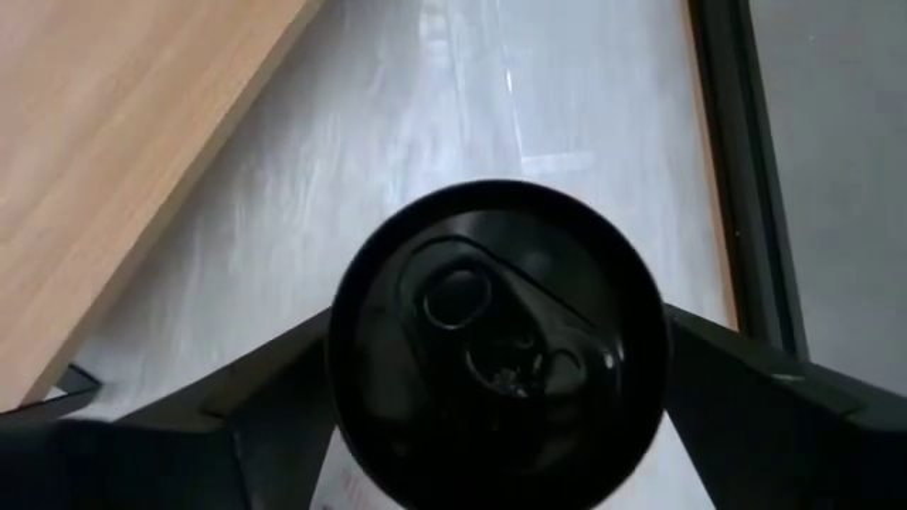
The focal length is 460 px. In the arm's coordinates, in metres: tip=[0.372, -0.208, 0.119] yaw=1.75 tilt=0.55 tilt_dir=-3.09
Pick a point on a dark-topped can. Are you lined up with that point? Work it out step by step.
Dark-topped can: pixel (495, 340)
Spot straight below the gripper: (494, 331)
Error right in the picture ~ -0.003 m
Error up in the picture ~ -0.002 m
Picture right, in the arm's axes = (cos(yaw), sin(yaw)) = (cos(1.75), sin(1.75)) = (-0.178, 0.984)
Picture up, in the arm's axes = (-sin(yaw), cos(yaw)) = (-0.984, -0.178)
Move = error right * picture right + error up * picture up = -0.003 * (-0.178, 0.984) + (-0.002) * (-0.984, -0.178) = (0.003, -0.003) m
Target = tip + move = (0.372, -0.208) + (0.003, -0.003) = (0.375, -0.211) m
Length of the move = sqrt(0.003**2 + (-0.003)**2) = 0.004 m
Lined up (within 0.02 m)? 0.004 < 0.02, so yes
